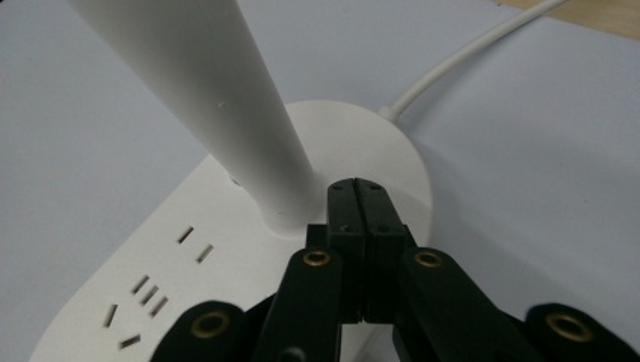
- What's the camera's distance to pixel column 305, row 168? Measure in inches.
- I'd say 3.5 in.
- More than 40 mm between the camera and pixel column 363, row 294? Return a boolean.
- True
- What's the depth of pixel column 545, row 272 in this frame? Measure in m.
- About 0.123 m.
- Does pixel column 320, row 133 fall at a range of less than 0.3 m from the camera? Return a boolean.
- True
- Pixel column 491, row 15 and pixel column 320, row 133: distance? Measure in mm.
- 130 mm
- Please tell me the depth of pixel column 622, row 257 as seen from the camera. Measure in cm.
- Roughly 12.0 cm from the viewpoint.
